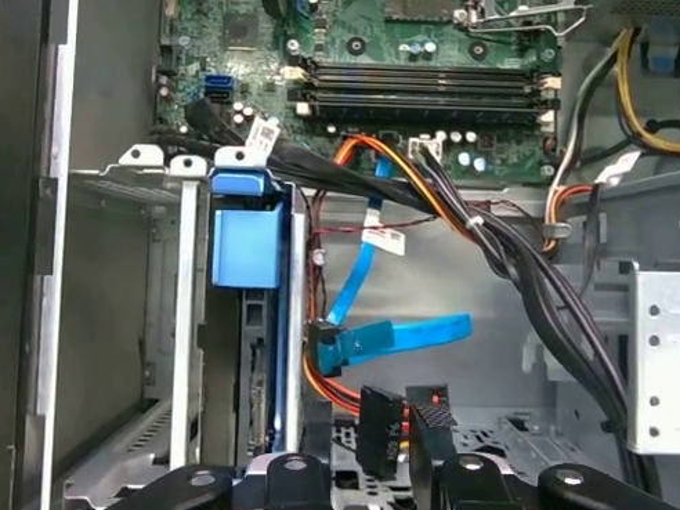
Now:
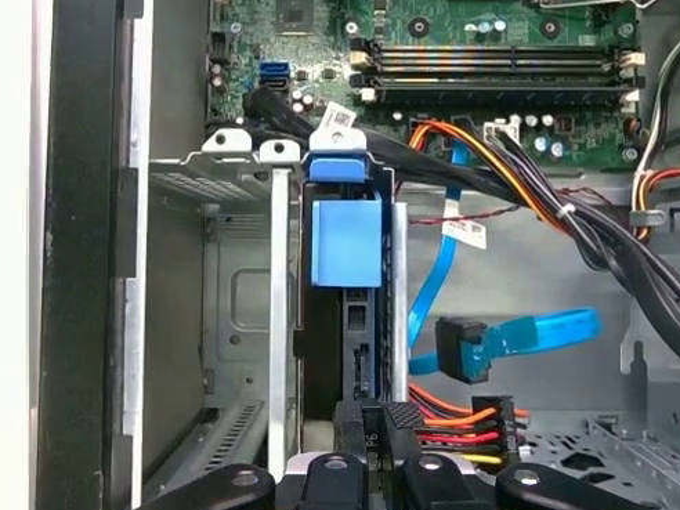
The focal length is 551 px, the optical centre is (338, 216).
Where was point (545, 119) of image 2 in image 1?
[469, 136]
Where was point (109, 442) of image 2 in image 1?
[23, 420]
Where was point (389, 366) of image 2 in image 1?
[282, 359]
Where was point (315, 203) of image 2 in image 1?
[218, 213]
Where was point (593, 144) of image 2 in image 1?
[515, 160]
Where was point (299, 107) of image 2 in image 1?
[239, 118]
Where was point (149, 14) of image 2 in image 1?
[73, 41]
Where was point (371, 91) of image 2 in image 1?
[305, 106]
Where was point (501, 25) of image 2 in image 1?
[431, 46]
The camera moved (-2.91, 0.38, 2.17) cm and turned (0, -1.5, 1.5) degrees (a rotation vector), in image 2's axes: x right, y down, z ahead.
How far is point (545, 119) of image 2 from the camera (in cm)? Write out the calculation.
Same point in image 1: (469, 136)
Lens distortion: small
Corrected for the turn = (469, 136) rotated by (0, 1.5, -1.5) degrees = (482, 132)
Shift in x = 482 - 545 = -63 px
Pixels from centre = 482 - 338 = 144 px
Depth = (focal length × move right - pixels from centre × move ahead) / shift = (551 × (-2.91) - 144 × 2.17) / (-63) = (-1603.41 - 312.48) / (-63) = -1915.89 / (-63) = 30.4 cm
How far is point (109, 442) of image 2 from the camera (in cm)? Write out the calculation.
Same point in image 1: (23, 420)
Lens distortion: small
Corrected for the turn = (23, 420) rotated by (0, 1.5, -1.5) degrees = (47, 425)
Shift in x = 47 - 109 = -62 px
Pixels from centre = 47 - 338 = -291 px
Depth = (focal length × move right - pixels from centre × move ahead) / shift = (551 × (-2.91) - (-291) × 2.17) / (-62) = (-1603.41 - (-631.47)) / (-62) = -971.94 / (-62) = 15.7 cm
